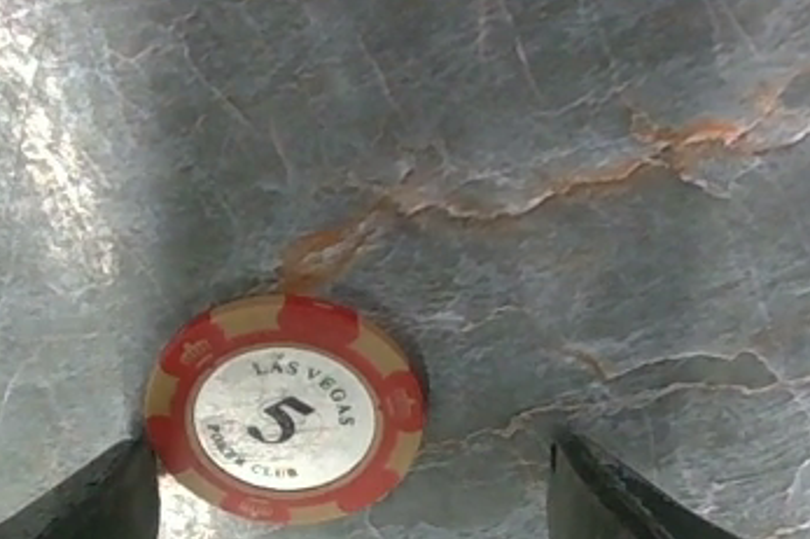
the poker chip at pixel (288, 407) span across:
40 mm
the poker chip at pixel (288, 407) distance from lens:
146 mm
